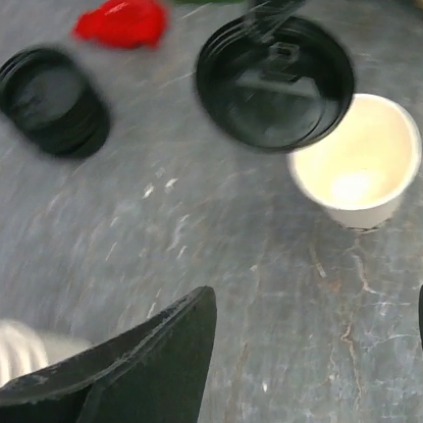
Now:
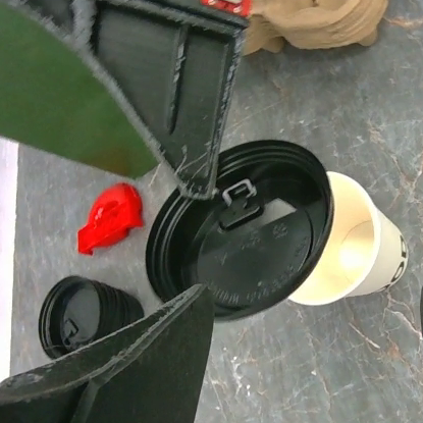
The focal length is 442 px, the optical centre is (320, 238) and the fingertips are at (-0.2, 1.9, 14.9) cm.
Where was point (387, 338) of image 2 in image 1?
[336, 273]
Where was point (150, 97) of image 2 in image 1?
out of view
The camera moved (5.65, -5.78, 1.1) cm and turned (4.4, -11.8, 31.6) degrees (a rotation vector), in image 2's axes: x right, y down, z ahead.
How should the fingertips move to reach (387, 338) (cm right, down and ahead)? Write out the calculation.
Match in image 1: (336, 273)
Lens distortion: small
Corrected for the turn = (336, 273) rotated by (-4.4, 11.8, -31.6) degrees = (451, 268)
Disparity in y = 268 - 338 = -70 px
Pixels from centre = 268 - 238 = 30 px
Depth = (focal length * move down - pixels from centre * move ahead) / disparity = (442 * (-5.78) - 30 * 1.1) / (-70) = (-2554.76 - 33) / (-70) = -2587.76 / (-70) = 37.0 cm
Right of the camera = (x - centre x) * depth / focal length = (387 - 320) * 37.0 / 442 = 5.6 cm
Down from the camera = (y - centre y) * depth / focal length = (338 - 238) * 37.0 / 442 = 8.4 cm
From the fingertips = (right, down, depth) - fingertips = (5.6, 8.4, 37.0) - (-0.2, 1.9, 14.9) = (5.8, 6.5, 22.1) cm
Between the fingers? no
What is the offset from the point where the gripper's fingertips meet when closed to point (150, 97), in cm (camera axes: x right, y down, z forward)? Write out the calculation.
Match in image 1: out of view, so can't triangulate
Depth by eye: about 19.2 cm
Right of the camera = (x - centre x) * depth / focal length = (150 - 320) * 19.2 / 442 = -7.4 cm
Down from the camera = (y - centre y) * depth / focal length = (97 - 238) * 19.2 / 442 = -6.1 cm
From the fingertips = (right, down, depth) - fingertips = (-7.4, -6.1, 19.2) - (-0.2, 1.9, 14.9) = (-7.2, -8.0, 4.3) cm
Between the fingers? no
